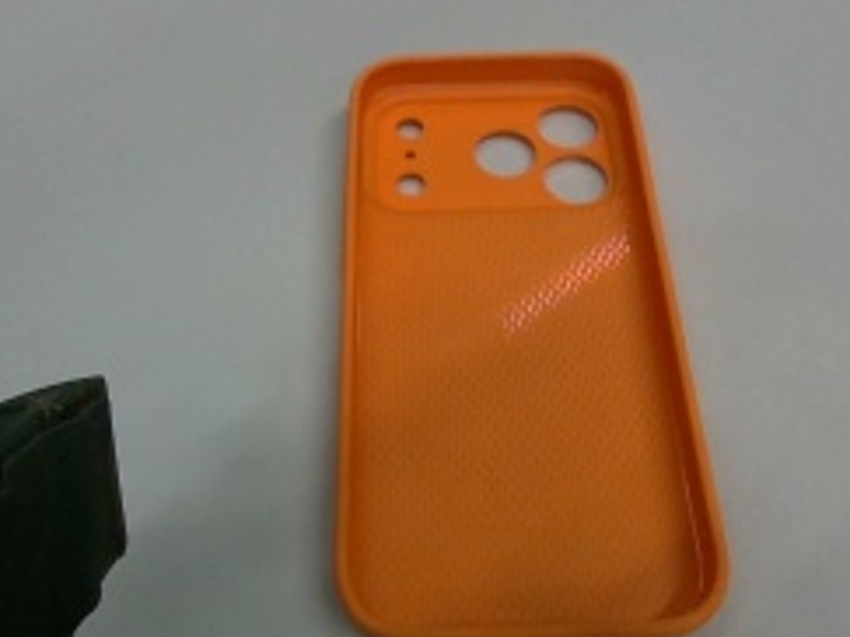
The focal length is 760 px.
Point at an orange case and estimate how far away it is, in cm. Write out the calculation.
Position in the image: (529, 516)
Opposite edges: (344, 350), (683, 350)
Apparent size = 683 − 344 = 339 px
Physical size ≈ 7.7 cm
Depth = focal length × physical size / apparent size = 760 × 7.7 / 339 = 17.3 cm
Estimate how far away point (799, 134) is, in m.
0.211
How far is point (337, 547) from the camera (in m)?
0.151
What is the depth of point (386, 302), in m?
0.185
